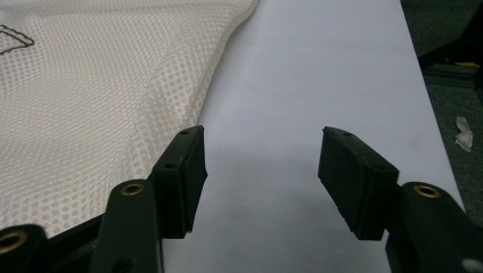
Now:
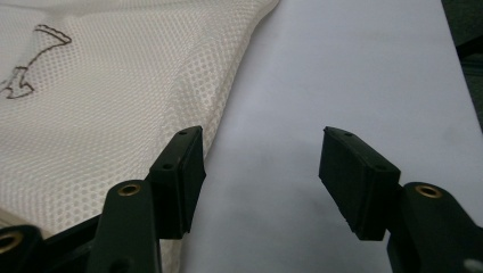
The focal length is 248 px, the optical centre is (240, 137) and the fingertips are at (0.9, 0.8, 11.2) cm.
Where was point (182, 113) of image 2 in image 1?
[154, 122]
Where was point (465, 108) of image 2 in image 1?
[427, 118]
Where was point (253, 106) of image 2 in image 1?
[229, 114]
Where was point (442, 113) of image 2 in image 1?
[408, 122]
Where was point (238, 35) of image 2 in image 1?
[213, 43]
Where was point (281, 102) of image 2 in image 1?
[259, 110]
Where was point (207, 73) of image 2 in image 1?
[181, 81]
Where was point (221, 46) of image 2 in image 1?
[195, 53]
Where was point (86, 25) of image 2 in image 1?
[50, 27]
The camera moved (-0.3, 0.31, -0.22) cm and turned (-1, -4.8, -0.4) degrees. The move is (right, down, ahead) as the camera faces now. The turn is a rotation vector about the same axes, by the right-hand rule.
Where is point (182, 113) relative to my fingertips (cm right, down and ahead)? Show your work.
Match in image 1: (154, 122)
Lens distortion: small
Without the rotation = (154, 122) rotated by (1, 4.8, 0.4) degrees = (177, 118)
Shift in x = 177 - 182 = -5 px, too small to triangulate
Depth by eye ≈ 15.5 cm
Right of the camera = (x - centre x) · depth / focal length = (182 - 240) · 15.5 / 248 = -3.6 cm
Down from the camera = (y - centre y) · depth / focal length = (113 - 137) · 15.5 / 248 = -1.5 cm
From the fingertips = (right, down, depth) - fingertips = (-3.6, -1.5, 15.5) - (0.9, 0.8, 11.2) = (-4.5, -2.3, 4.3) cm
Between the fingers? no
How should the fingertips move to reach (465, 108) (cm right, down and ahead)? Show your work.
Match in image 1: (427, 118)
Lens distortion: small
Without the rotation = (427, 118) rotated by (1, 4.8, 0.4) degrees = (462, 114)
Shift in y = 114 - 108 = 6 px, too small to triangulate
Depth by eye ≈ 14.6 cm
Right of the camera ≈ 13.4 cm
Down from the camera ≈ -1.7 cm
From the fingertips = (right, down, depth) - fingertips = (13.4, -1.7, 14.6) - (0.9, 0.8, 11.2) = (12.5, -2.5, 3.4) cm
Between the fingers? no
